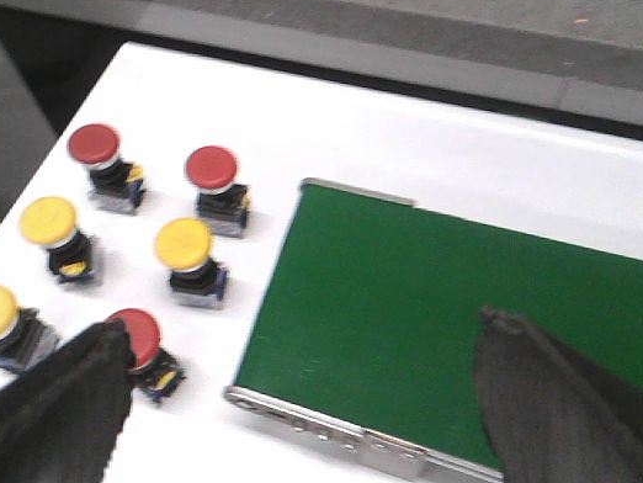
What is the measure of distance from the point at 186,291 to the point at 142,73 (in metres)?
0.262

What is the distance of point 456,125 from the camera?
1.756 feet

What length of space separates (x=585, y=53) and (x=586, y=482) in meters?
0.451

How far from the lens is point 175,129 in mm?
535

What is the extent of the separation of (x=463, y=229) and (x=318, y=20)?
0.232 m

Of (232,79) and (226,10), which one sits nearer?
(226,10)

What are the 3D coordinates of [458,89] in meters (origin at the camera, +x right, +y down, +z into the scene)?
(0.122, -0.135, 0.540)

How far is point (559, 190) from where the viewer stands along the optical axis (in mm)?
498

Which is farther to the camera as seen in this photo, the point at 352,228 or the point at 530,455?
the point at 352,228

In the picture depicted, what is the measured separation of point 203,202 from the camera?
0.439 meters

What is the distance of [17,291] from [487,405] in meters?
0.423

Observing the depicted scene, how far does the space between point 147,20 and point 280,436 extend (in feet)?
1.332

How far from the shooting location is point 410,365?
0.350 m

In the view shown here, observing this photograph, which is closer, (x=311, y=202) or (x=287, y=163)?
(x=311, y=202)

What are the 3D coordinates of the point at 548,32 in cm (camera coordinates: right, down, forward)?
(17.0, -15.6, 45.9)

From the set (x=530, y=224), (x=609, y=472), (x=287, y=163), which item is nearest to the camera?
(x=609, y=472)

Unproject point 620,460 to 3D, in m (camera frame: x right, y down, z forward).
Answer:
(0.034, 0.025, 0.072)

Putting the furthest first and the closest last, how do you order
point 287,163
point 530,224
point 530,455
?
1. point 287,163
2. point 530,224
3. point 530,455

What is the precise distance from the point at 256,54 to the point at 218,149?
0.185 meters

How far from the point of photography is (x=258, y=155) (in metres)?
0.519

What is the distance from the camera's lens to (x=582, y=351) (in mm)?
355

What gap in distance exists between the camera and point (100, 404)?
0.096 meters

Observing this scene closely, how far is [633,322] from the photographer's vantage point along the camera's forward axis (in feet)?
1.192
